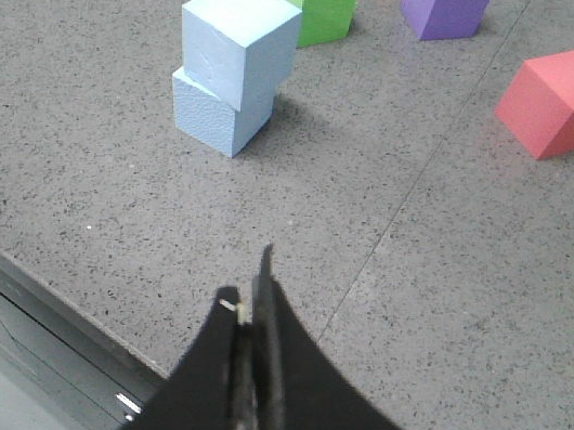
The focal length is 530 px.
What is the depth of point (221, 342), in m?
0.088
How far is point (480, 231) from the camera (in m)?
0.410
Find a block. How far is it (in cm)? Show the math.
Pixel: (543, 107)
Edges: (542, 56), (542, 158)
Apparent size = 158 - 56 = 102 px
Actual size ~ 8.5 cm
Depth = focal length * actual size / apparent size = 530 * 8.5 / 102 = 44.2 cm
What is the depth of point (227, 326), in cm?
9.3
